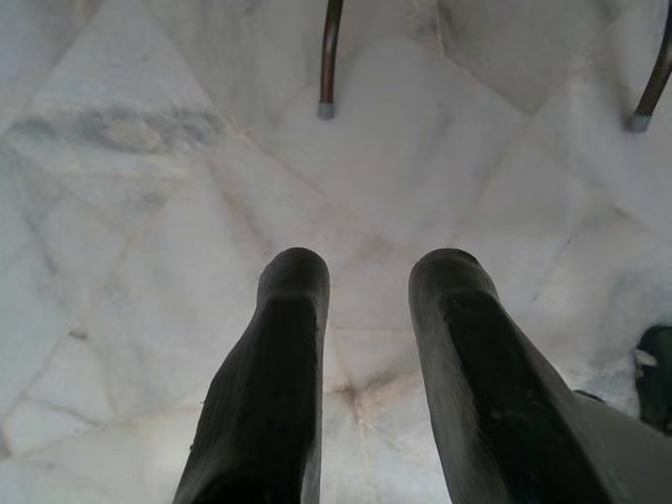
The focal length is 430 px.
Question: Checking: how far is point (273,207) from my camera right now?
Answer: 68.1 cm.

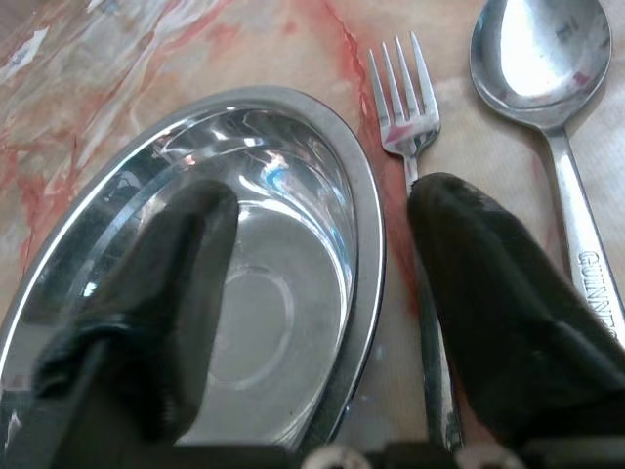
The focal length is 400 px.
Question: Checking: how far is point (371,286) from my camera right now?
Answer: 8.4 cm.

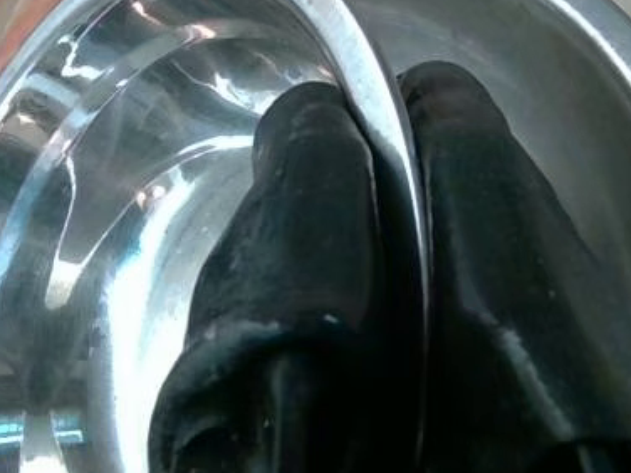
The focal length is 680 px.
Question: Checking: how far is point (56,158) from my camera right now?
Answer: 17.2 cm.

